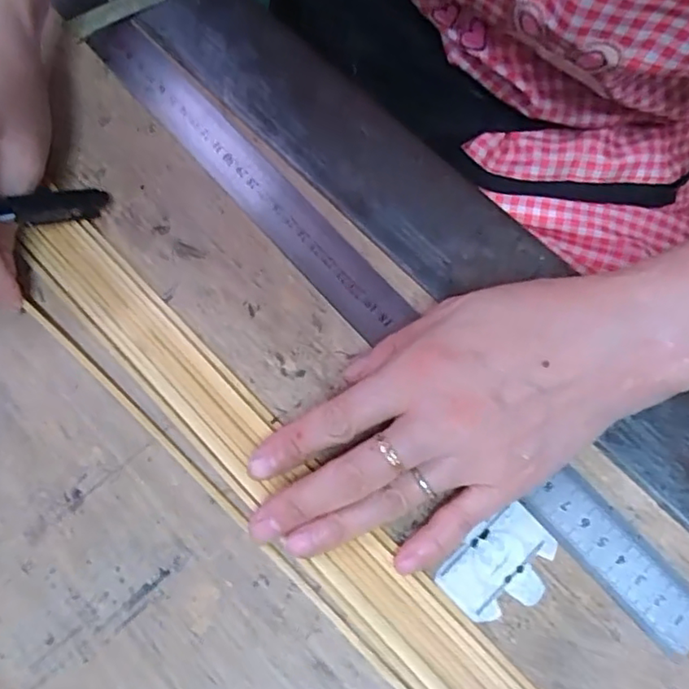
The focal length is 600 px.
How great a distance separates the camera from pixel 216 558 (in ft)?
0.806

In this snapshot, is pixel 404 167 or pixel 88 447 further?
pixel 404 167

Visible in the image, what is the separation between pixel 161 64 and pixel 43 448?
21.5cm

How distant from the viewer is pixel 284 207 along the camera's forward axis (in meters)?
0.304

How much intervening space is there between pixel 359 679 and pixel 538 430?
0.388 feet

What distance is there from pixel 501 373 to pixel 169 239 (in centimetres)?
17.3

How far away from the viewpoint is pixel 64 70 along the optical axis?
33.4 centimetres

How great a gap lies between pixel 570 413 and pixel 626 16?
15.4cm

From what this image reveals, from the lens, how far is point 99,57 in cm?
33.6

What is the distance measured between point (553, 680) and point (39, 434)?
0.769 ft

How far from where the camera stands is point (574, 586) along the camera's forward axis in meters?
0.241

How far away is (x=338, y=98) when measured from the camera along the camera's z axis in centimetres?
32.3

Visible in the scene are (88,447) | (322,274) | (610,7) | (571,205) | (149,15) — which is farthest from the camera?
(571,205)

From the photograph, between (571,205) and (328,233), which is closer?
(328,233)

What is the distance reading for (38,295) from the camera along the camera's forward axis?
0.285 metres

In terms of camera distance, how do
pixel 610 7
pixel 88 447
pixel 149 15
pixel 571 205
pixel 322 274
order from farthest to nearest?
pixel 571 205 > pixel 149 15 > pixel 322 274 > pixel 88 447 > pixel 610 7

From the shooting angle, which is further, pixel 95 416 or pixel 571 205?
pixel 571 205

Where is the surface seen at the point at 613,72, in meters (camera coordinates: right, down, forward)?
(0.116, -0.118, 0.260)

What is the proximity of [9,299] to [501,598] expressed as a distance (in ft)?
0.809

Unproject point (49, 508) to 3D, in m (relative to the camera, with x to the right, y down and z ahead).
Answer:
(-0.124, 0.069, 0.252)

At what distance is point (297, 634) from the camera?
0.236m

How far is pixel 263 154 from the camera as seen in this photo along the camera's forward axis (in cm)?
31.3

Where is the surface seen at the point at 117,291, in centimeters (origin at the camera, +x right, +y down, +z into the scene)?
(-10.7, -2.5, 28.4)
